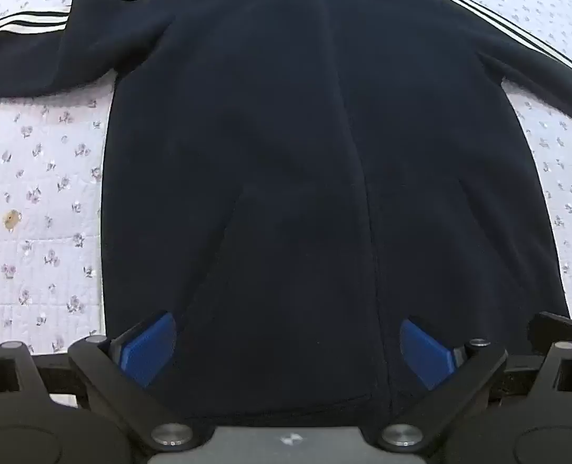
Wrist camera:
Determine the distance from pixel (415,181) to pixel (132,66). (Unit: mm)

370 millimeters

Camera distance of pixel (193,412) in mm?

326 millimeters

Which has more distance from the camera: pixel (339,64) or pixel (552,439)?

Pixel (339,64)

